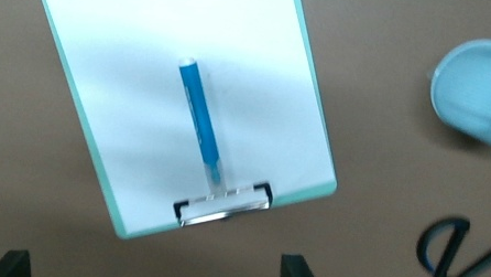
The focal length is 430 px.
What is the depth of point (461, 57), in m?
0.358
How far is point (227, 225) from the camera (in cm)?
42.3
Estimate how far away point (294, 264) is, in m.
0.137
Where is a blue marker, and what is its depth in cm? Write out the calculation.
Pixel: (188, 65)
Edge pixels: (186, 58), (220, 194)
Span in pixels = √((220 − 186)² + (194 − 58)²) = 140 px
True span ≈ 13.4 cm
Distance = focal length × true span / span in pixels = 430 × 13.4 / 140 = 41.2 cm
